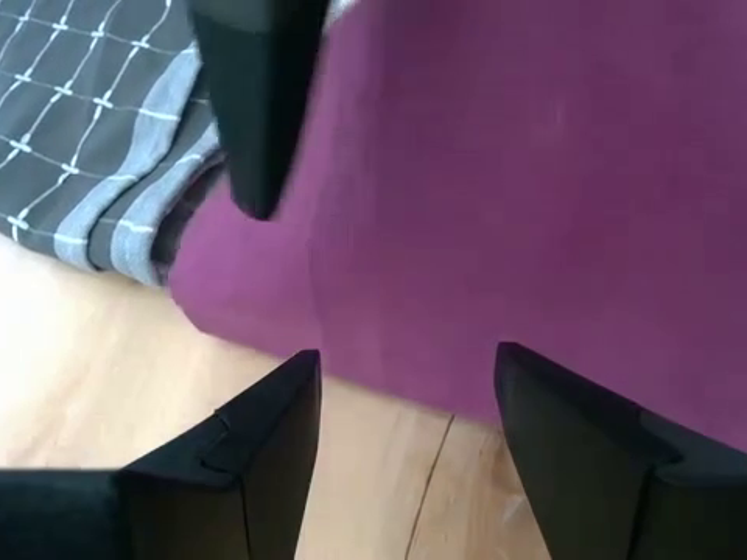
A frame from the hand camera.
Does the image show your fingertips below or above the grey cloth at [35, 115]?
Below
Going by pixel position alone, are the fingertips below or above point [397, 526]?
Above
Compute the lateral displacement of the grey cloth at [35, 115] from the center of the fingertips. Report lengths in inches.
Left by 6.7 in
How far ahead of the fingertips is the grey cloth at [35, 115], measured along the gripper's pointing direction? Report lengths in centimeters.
Around 16.1 cm
